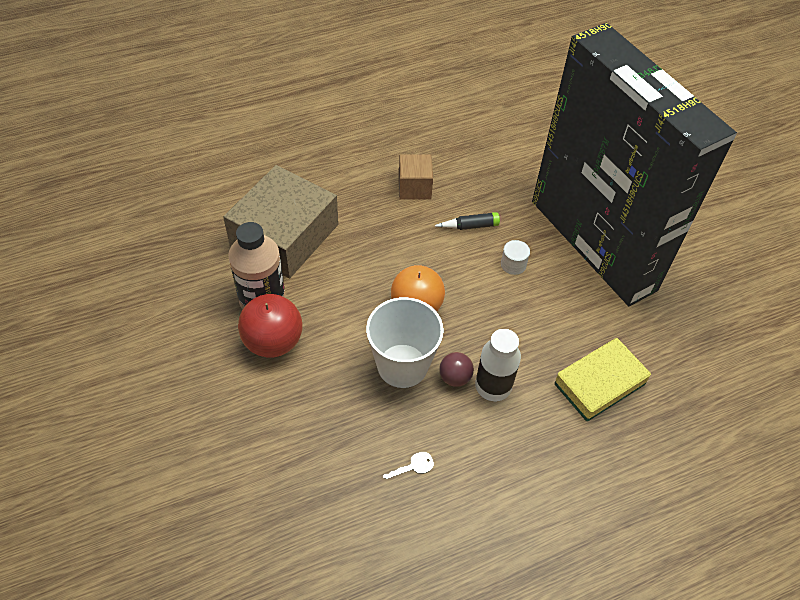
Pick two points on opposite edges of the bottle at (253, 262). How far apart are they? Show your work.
Real span ≈ 5.7 cm
Opposite edges: (231, 268), (279, 257)
Apparent span = √((279 − 231)² + (268 − 257)²) = 49 px
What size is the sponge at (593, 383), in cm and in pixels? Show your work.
Real span ≈ 9.7 cm
Opposite edges: (568, 400), (635, 357)
Apparent span = √((635 − 568)² + (400 − 357)²) = 80 px
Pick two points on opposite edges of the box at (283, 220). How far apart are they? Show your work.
Real span ≈ 11.0 cm
Opposite edges: (250, 190), (315, 249)
Apparent span = √((315 − 250)² + (249 − 190)²) = 88 px
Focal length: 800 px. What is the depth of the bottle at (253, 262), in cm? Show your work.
Depth = focal length × real span ÷ apparent span = 800 × 5.7 ÷ 49 = 93.1 cm
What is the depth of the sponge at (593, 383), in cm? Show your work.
Depth = focal length × real span ÷ apparent span = 800 × 9.7 ÷ 80 = 97.0 cm
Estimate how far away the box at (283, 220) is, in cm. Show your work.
Depth = focal length × real span ÷ apparent span = 800 × 11.0 ÷ 88 = 100.0 cm
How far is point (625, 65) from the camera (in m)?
0.858
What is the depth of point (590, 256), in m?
1.037
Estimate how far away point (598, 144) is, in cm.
92.5
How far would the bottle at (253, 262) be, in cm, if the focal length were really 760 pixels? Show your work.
Depth = focal length × real span ÷ apparent span = 760 × 5.7 ÷ 49 = 88.4 cm
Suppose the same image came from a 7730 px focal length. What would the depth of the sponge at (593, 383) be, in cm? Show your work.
Depth = focal length × real span ÷ apparent span = 7730 × 9.7 ÷ 80 = 937.3 cm
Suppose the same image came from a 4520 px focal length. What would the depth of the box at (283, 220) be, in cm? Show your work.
Depth = focal length × real span ÷ apparent span = 4520 × 11.0 ÷ 88 = 565.0 cm
